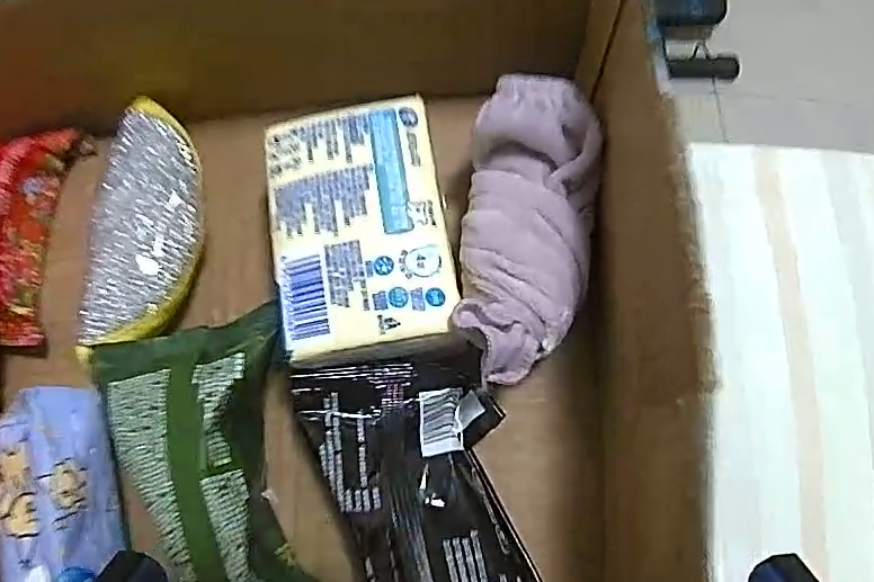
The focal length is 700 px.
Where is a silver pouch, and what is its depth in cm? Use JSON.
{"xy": [145, 226], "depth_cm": 24.6}
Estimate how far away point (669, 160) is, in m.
0.170
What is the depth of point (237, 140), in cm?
28.6
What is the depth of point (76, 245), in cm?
27.9
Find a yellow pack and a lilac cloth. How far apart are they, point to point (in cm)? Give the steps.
Yellow pack: pixel (354, 226), depth ≈ 22.4 cm
Lilac cloth: pixel (535, 226), depth ≈ 22.8 cm
Offset in the image plane ≈ 6.0 cm
Depth offset = 22.8 − 22.4 = 0.4 cm
Straight-line distance = √(offset in the image plane² + depth offset²) = √(6.0² + 0.4²) = 6.0 cm
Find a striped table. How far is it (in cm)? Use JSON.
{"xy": [852, 385], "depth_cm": 26.3}
